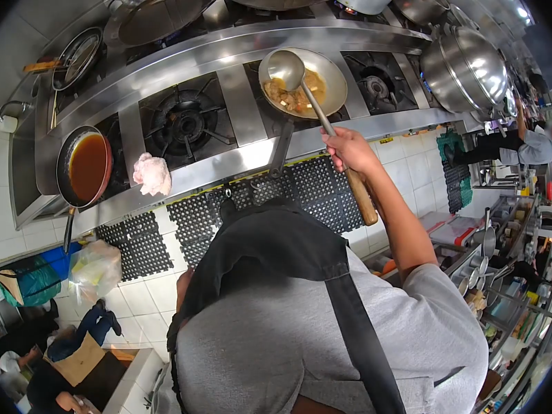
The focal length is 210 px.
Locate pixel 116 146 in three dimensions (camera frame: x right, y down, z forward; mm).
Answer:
(-553, -210, 559)

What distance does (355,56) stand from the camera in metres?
0.655

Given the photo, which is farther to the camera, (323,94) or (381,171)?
(323,94)

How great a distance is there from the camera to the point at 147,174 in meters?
0.544

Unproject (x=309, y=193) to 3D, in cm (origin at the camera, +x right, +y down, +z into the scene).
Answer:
(23.2, -9.5, 145.7)

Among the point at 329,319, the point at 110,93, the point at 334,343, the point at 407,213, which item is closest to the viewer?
the point at 334,343

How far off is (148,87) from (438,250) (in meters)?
1.779

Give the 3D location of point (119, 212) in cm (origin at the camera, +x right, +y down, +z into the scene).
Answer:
(-60.2, 2.3, 65.3)

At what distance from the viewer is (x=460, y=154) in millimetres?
1563

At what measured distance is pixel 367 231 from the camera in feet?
5.110

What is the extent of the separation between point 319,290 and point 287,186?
4.054 ft

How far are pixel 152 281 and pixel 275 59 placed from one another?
1.582 metres

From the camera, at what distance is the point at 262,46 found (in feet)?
2.089

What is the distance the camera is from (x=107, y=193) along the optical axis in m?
0.567

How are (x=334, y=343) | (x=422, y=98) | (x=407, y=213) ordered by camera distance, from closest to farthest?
1. (x=334, y=343)
2. (x=407, y=213)
3. (x=422, y=98)

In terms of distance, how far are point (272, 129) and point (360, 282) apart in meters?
0.549

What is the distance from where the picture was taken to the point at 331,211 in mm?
1483

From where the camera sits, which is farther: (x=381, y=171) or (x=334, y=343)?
(x=381, y=171)

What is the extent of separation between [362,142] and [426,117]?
75.7cm

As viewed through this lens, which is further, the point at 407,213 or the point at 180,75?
the point at 180,75

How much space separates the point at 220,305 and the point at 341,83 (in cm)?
68.5

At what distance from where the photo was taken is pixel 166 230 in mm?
1330

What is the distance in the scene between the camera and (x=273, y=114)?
2.096 ft
